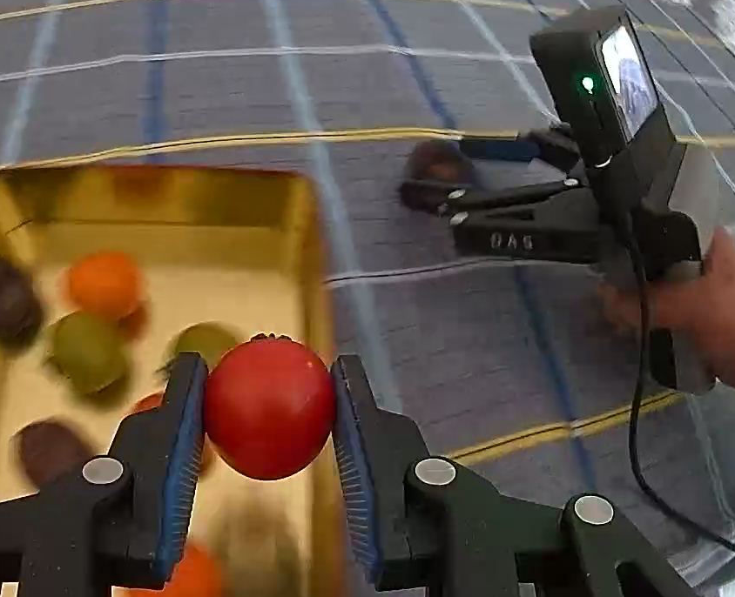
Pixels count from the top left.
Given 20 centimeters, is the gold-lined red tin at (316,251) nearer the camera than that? No.
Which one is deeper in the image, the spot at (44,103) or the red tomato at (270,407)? The spot at (44,103).
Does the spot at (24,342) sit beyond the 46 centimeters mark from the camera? No.
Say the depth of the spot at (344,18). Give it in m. About 0.436 meters.
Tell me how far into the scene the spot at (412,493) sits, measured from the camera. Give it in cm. About 8.4 centimeters.
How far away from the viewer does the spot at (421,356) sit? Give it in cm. About 27.9 centimeters.
